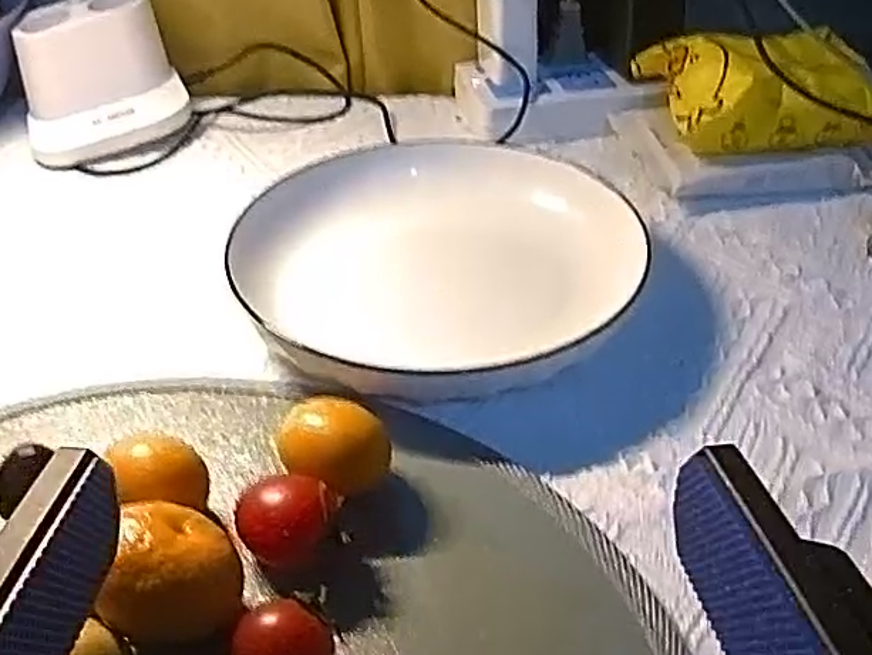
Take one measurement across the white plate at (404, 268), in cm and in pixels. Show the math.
True span ≈ 17.4 cm
Edges: (228, 270), (647, 270)
Apparent span = 647 - 228 = 419 px
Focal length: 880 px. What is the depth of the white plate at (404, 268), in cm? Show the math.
Distance from the camera = focal length · true span / apparent span = 880 · 17.4 / 419 = 36.5 cm
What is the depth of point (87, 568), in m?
0.10
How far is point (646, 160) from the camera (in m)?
0.45
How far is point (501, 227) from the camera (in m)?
0.41
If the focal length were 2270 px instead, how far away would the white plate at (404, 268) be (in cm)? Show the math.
Distance from the camera = focal length · true span / apparent span = 2270 · 17.4 / 419 = 94.3 cm
